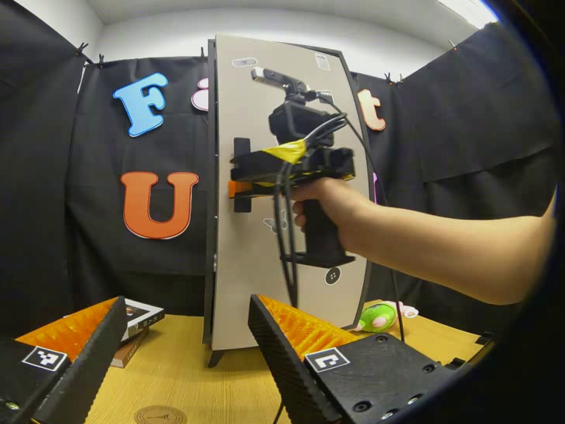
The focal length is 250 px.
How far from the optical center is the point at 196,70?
3.198ft

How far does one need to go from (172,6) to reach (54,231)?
6.578 feet

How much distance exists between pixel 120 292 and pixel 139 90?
1068mm

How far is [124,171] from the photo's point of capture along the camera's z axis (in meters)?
0.858

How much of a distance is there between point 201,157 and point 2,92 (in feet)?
2.751

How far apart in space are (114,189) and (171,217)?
273mm

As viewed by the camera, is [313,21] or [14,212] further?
[313,21]

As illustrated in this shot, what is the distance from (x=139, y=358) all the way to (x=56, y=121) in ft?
3.278

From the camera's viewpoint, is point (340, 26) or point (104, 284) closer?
point (104, 284)

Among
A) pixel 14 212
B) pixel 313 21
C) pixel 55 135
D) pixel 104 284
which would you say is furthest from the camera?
pixel 313 21

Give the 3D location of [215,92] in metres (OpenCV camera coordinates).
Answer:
(-0.127, -0.291, 0.463)

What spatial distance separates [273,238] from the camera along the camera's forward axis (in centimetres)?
50.2

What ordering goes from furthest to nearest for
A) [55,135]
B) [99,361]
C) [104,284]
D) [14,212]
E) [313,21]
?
[313,21]
[104,284]
[55,135]
[14,212]
[99,361]

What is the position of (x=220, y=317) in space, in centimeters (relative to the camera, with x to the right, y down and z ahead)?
(-10.7, 24.5, 45.6)

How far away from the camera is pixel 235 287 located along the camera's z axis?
0.470 m

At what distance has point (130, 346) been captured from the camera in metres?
0.506

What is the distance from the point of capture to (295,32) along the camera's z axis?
1371mm

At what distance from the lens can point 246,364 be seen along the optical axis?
58.4 centimetres

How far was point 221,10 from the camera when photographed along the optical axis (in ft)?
4.204

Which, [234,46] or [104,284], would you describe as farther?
[104,284]

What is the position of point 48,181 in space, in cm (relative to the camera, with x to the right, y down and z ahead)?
(-81.8, -11.2, 59.0)

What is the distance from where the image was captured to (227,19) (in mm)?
1295

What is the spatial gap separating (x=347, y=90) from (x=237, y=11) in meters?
1.573
